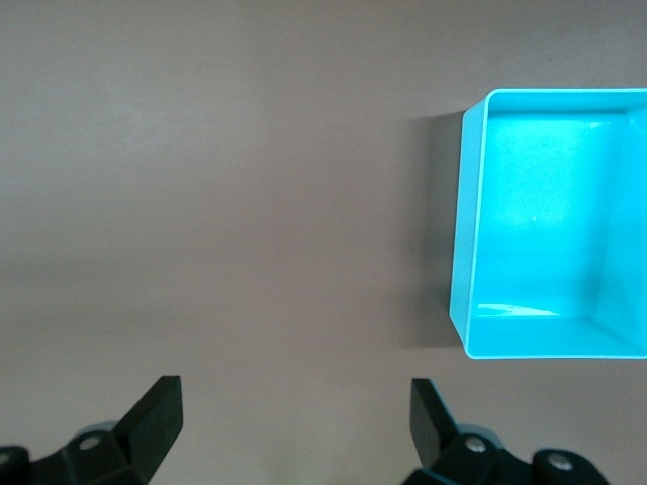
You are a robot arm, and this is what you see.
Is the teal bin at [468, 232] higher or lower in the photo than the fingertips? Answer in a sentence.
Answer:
The teal bin at [468, 232] is higher in the photo.
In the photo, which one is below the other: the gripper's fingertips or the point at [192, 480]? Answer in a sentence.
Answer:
In the photo, the point at [192, 480] is below the gripper's fingertips.
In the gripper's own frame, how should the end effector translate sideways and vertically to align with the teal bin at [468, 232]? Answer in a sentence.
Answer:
To line the gripper up with the teal bin at [468, 232] in its own frame, it should move 17.6 cm right and 3.9 cm up.
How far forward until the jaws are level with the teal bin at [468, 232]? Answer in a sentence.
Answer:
Along the gripper's pointing direction, the teal bin at [468, 232] lies ahead of the fingertips by 28.8 cm.
